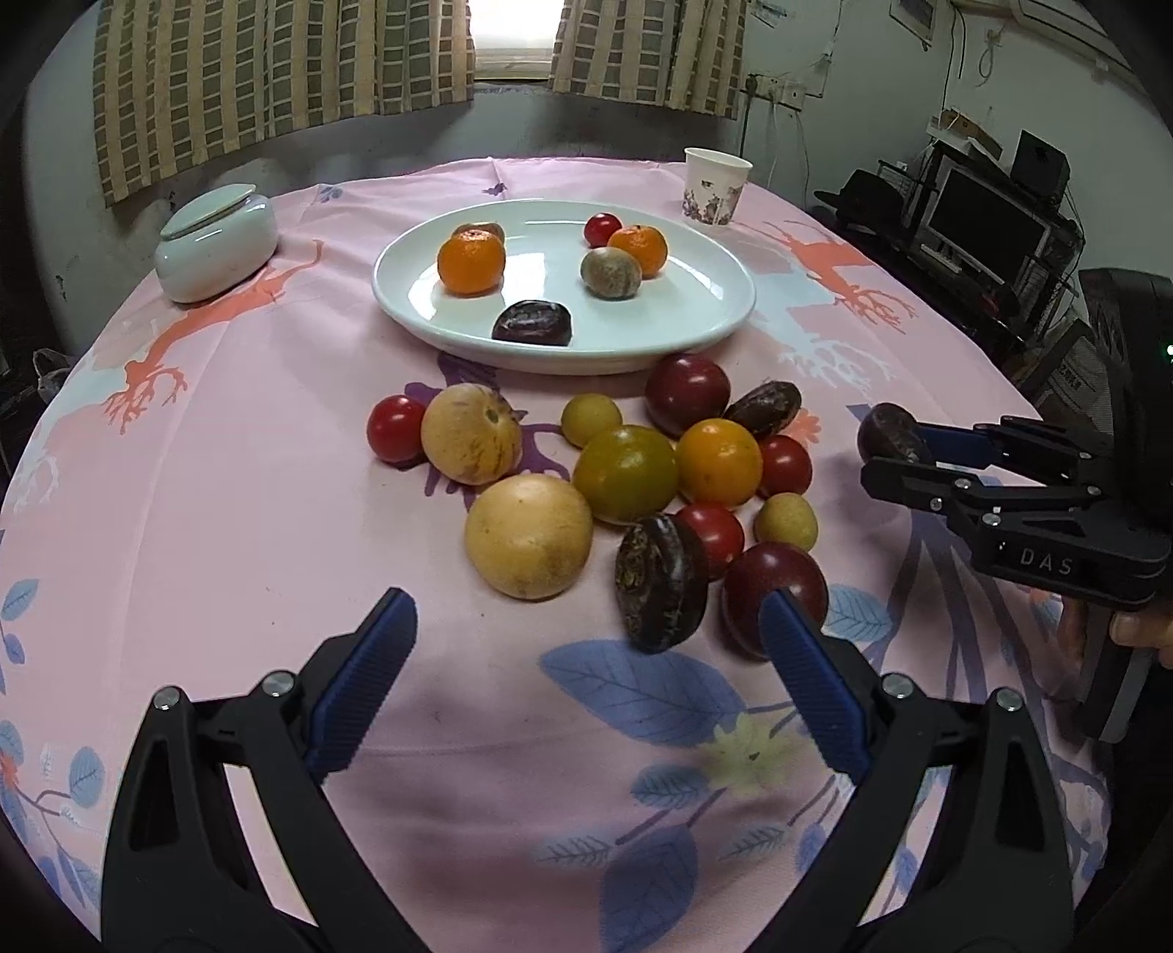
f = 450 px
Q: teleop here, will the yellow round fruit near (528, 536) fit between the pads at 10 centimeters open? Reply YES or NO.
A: YES
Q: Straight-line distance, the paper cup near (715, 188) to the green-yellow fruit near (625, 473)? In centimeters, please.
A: 37.1
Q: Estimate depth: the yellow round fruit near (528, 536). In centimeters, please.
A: 14.2
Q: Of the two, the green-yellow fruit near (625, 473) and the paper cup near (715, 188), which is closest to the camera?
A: green-yellow fruit
